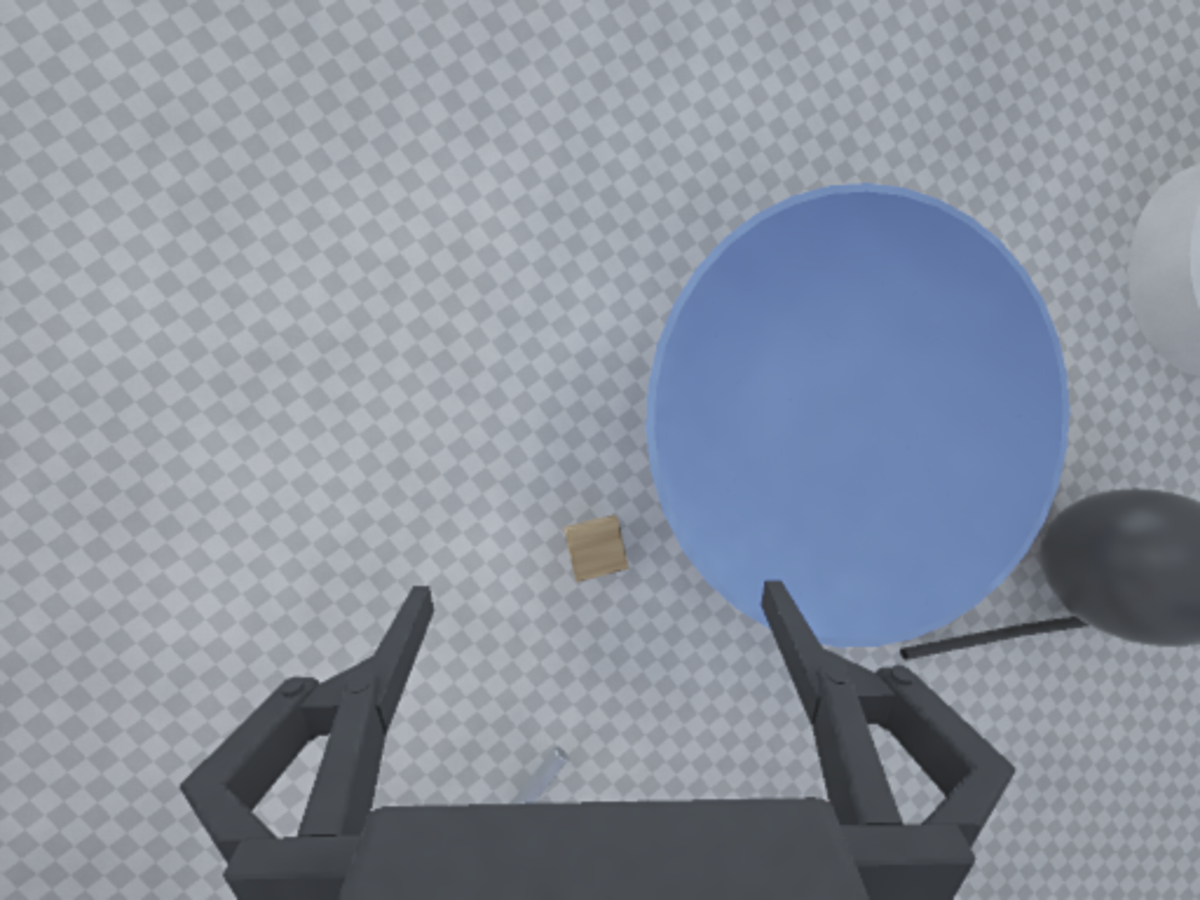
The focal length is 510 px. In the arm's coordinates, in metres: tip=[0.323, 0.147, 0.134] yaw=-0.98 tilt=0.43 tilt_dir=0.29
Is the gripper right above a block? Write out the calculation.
Block: pixel (596, 547)
Where the gripper would land: (577, 550)
Error right in the picture ≈ 0.008 m
Error up in the picture ≈ 0.001 m
Picture right, in the arm's axes = (cos(yaw), sin(yaw)) = (cos(-0.98), sin(-0.98)) = (0.557, -0.830)
Picture up, in the arm's axes = (-sin(yaw), cos(yaw)) = (0.830, 0.557)
Move = error right × picture right + error up × picture up = 0.008 × (0.557, -0.830) + 0.001 × (0.830, 0.557) = (0.005, -0.006) m
Target = tip + move = (0.323, 0.147) + (0.005, -0.006) = (0.328, 0.141) m
Length of the move = √(0.005² + (-0.006)²) = 0.008 m
Lined up (within 0.02 m)? 0.008 < 0.02, so yes
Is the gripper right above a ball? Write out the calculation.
Ball: pixel (1128, 566)
Where the gripper would land: (577, 550)
Error right in the picture ≈ 0.215 m
Error up in the picture ≈ -0.007 m
Picture right, in the arm's axes = (cos(yaw), sin(yaw)) = (cos(-0.98), sin(-0.98)) = (0.557, -0.830)
Picture up, in the arm's axes = (-sin(yaw), cos(yaw)) = (0.830, 0.557)
Move = error right × picture right + error up × picture up = 0.215 × (0.557, -0.830) + (-0.007) × (0.830, 0.557) = (0.114, -0.182) m
Target = tip + move = (0.323, 0.147) + (0.114, -0.182) = (0.437, -0.035) m
Length of the move = √(0.114² + (-0.182)²) = 0.215 m
Lined up (within 0.02 m)? 0.215 ≥ 0.02, so no
